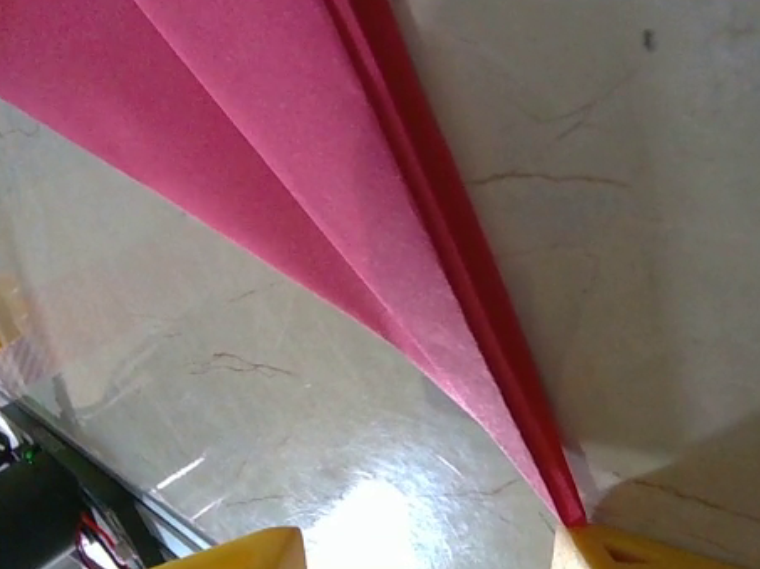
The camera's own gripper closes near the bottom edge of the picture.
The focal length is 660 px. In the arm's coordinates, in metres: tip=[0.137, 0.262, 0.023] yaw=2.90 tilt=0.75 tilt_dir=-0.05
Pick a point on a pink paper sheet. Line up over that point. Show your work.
Pink paper sheet: pixel (217, 49)
Spot straight below the gripper: (490, 499)
Offset right in the image ≈ -0.044 m
Offset up in the image ≈ 0.061 m
Image right, in the arm's axes = (cos(yaw), sin(yaw)) = (cos(2.90), sin(2.90)) = (-0.971, 0.239)
Image up, in the arm's axes = (-sin(yaw), cos(yaw)) = (-0.239, -0.971)
Move = offset right × image right + offset up × image up = -0.044 × (-0.971, 0.239) + 0.061 × (-0.239, -0.971) = (0.028, -0.070) m
New position = tip + move = (0.137, 0.262) + (0.028, -0.070) = (0.165, 0.192) m
Distance to move = √(0.028² + (-0.070)²) = 0.075 m
Lined up to begin with (within 0.02 m)? 0.075 ≥ 0.02, so no
